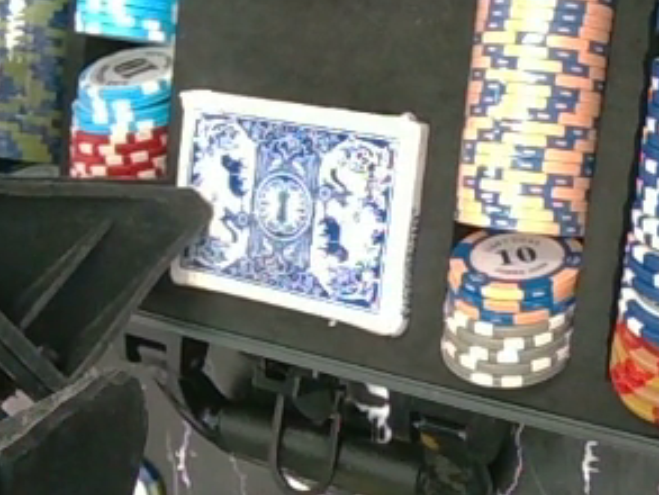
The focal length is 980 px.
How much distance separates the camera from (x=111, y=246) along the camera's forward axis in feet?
1.010

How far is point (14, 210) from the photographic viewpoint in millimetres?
286

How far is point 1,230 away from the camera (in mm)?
284

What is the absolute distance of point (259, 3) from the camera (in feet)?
1.069

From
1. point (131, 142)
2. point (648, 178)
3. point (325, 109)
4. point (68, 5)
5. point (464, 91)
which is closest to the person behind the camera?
point (648, 178)

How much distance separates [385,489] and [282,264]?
0.092 metres

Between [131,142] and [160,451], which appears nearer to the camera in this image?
[131,142]

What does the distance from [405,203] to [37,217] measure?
4.18 inches

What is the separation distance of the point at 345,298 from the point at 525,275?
62mm

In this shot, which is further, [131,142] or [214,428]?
[214,428]

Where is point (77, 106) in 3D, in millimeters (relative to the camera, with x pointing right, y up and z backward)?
(-87, 49, -356)

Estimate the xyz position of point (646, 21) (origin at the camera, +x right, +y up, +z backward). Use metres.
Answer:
(0.086, 0.061, -0.257)

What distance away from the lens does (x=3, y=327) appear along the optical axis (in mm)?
268

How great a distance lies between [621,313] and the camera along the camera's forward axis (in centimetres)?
26.3

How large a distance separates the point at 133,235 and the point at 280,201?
4.6cm

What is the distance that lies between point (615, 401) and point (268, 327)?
121 millimetres

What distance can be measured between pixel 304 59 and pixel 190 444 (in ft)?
0.611

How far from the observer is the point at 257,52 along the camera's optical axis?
0.328 metres

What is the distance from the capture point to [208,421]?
0.384m

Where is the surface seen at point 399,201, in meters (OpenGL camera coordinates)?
(0.022, 0.014, -0.295)

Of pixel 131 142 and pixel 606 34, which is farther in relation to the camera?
pixel 131 142

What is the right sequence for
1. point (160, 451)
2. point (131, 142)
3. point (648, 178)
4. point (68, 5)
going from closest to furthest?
1. point (648, 178)
2. point (131, 142)
3. point (68, 5)
4. point (160, 451)

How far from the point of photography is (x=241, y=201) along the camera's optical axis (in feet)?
1.074
